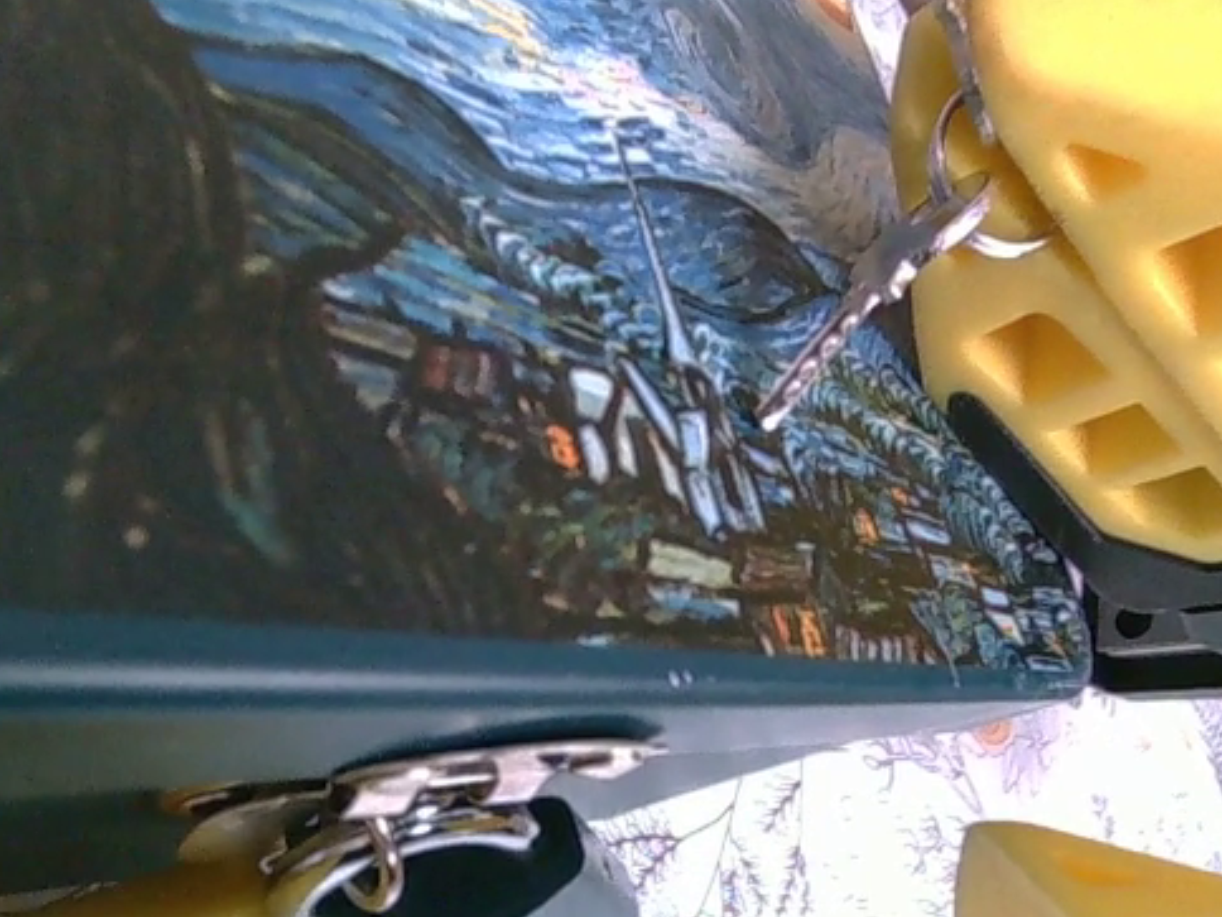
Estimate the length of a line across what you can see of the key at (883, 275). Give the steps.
Physical span: about 2.6 cm
Edges: (772, 386), (984, 177)
Apparent span = sqrt((984 - 772)^2 + (386 - 177)^2) = 298 px
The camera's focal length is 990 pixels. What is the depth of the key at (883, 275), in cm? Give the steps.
Distance = focal length * physical span / apparent span = 990 * 2.6 / 298 = 8.6 cm
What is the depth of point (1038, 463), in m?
0.106
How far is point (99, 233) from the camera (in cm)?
4.1
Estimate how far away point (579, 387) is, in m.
0.062
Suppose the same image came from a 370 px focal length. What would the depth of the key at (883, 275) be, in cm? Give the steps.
Distance = focal length * physical span / apparent span = 370 * 2.6 / 298 = 3.2 cm
